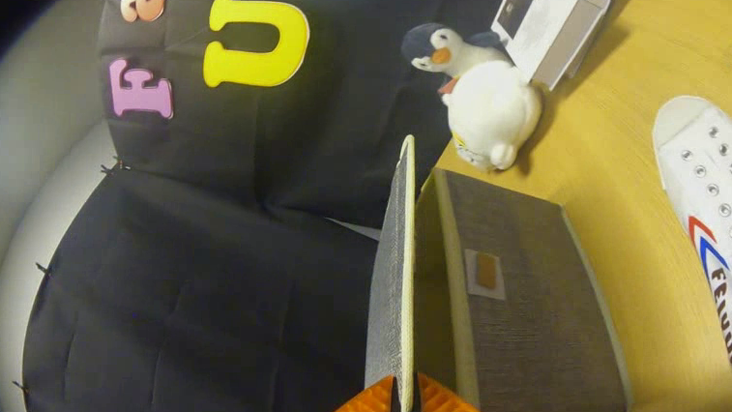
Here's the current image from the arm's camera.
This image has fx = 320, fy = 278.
Query: What distance is the plush penguin at (x=483, y=91) from the camera at? No need to be exact. Write numbers in words.
Result: Forty centimetres.
Query: What's farther from the viewpoint: the surface at (x=672, y=295) or the surface at (x=310, y=329)?
Result: The surface at (x=310, y=329).
Query: Distance from the storage box at (x=526, y=309) to the surface at (x=272, y=364)? No need to be exact. Write numbers in words.
Result: Eighty-one centimetres.
Query: How far back from the lens is the storage box at (x=526, y=309)? No need to be exact. Write numbers in words.
Result: Nineteen centimetres.
